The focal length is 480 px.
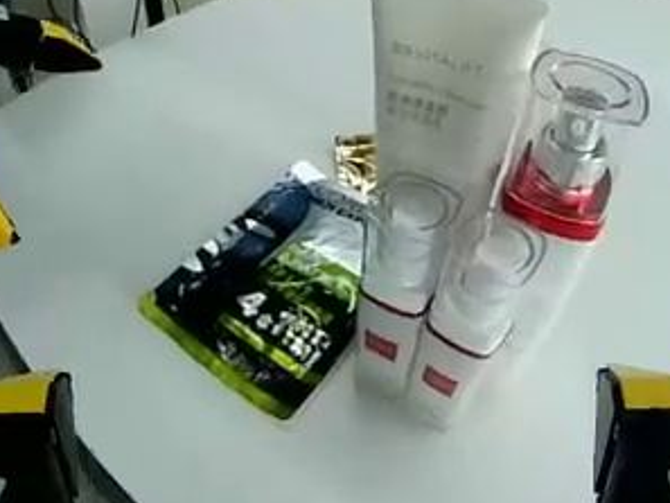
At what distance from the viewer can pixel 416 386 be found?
0.661 feet

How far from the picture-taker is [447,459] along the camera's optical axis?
21.2 cm

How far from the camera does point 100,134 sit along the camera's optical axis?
0.39m

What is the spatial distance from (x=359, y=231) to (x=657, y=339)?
0.20 meters

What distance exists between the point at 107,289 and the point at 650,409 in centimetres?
28.7

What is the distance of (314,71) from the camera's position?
1.497ft

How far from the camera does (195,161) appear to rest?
1.185ft

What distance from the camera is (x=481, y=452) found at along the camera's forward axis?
0.21 meters

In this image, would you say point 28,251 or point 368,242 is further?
point 28,251

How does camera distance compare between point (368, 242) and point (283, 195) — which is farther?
point (283, 195)

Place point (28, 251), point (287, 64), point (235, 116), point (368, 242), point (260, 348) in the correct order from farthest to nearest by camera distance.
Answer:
point (287, 64), point (235, 116), point (28, 251), point (260, 348), point (368, 242)

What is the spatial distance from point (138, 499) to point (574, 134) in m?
0.24

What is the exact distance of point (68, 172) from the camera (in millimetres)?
353

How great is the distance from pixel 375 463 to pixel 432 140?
150mm

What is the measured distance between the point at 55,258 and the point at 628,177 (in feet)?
1.46

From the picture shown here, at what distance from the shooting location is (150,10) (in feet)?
2.46

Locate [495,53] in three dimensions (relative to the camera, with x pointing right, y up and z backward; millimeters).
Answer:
(48, 57, -127)

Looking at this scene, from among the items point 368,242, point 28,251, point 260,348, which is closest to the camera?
point 368,242

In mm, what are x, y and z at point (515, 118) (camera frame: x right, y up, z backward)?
(58, 41, -141)

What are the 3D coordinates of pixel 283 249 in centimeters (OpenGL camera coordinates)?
(-3.2, 0.1, -29.7)

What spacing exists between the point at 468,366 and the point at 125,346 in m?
0.19

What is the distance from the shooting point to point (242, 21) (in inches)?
21.69

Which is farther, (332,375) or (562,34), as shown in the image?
(562,34)
